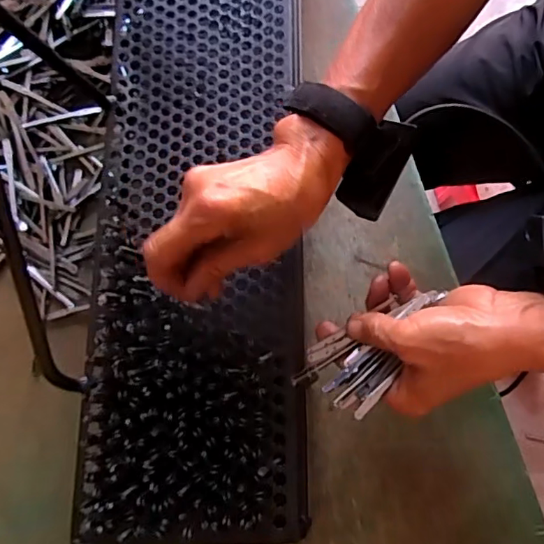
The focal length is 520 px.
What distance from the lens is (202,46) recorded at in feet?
1.35

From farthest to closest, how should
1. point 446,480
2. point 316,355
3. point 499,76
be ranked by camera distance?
point 499,76 > point 446,480 > point 316,355

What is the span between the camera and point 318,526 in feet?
1.34

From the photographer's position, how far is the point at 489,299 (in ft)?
0.94

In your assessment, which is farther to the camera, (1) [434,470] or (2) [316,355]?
(1) [434,470]

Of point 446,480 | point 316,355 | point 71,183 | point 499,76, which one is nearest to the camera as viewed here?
point 316,355

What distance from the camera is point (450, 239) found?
18.47 inches

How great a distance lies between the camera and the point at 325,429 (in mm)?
418

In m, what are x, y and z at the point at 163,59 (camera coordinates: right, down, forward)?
(-0.081, -0.171, 0.417)

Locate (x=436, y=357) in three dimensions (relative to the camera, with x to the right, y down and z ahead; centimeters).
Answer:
(9.1, 4.5, 27.9)

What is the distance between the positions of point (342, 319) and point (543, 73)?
278mm

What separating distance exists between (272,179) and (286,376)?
0.452 ft

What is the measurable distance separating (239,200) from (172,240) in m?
0.04

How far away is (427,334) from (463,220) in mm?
239

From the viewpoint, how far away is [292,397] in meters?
0.36

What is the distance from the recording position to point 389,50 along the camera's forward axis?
0.981ft

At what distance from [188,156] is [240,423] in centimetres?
19.2

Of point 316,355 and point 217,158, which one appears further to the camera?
point 217,158

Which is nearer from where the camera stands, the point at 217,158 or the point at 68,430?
the point at 217,158

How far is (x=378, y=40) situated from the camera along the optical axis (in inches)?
11.88

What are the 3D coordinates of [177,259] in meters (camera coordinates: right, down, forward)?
(-0.047, -0.010, 0.299)

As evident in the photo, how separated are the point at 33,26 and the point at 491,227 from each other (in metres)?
0.44

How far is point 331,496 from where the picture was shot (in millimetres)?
410
